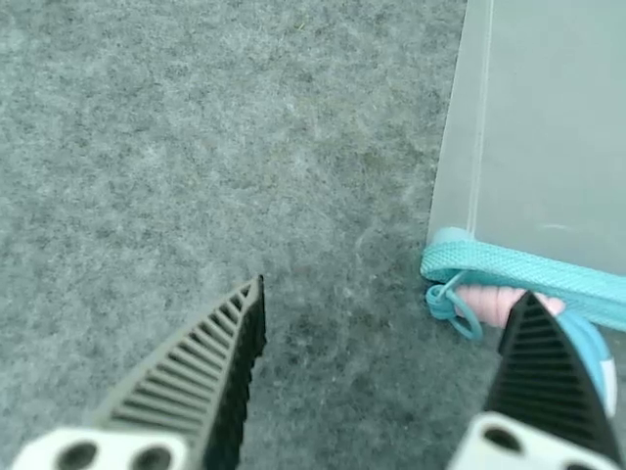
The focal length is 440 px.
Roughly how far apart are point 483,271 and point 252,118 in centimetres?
12.0

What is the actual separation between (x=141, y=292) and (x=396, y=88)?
0.154 metres

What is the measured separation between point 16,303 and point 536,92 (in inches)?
10.05

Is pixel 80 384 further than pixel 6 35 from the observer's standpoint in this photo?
No

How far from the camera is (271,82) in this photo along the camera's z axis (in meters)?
0.214

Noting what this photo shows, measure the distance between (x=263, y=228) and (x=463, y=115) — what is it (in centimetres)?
11.7

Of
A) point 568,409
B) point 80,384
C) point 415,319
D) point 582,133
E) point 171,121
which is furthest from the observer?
point 582,133

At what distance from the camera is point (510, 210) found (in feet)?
0.661

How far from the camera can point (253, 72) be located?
0.705 ft

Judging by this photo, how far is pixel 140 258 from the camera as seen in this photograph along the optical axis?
17.1cm

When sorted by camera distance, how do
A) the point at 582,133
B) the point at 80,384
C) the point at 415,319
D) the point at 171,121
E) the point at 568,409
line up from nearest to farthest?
the point at 568,409, the point at 80,384, the point at 415,319, the point at 171,121, the point at 582,133

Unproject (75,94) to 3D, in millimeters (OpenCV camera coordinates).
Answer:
(-104, -62, 196)

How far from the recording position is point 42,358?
0.499 ft

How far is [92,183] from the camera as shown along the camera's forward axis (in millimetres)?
180

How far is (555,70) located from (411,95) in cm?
8.6

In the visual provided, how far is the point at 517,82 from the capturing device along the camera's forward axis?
233 millimetres

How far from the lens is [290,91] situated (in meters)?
0.213

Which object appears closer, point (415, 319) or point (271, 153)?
point (415, 319)

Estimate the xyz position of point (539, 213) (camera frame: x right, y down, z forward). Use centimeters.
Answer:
(10.4, -1.0, 20.2)

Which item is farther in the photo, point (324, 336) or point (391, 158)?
point (391, 158)

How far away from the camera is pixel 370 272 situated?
0.592ft

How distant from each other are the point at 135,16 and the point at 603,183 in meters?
0.244

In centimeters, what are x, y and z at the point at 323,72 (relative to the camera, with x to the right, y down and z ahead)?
(0.6, -8.1, 22.1)
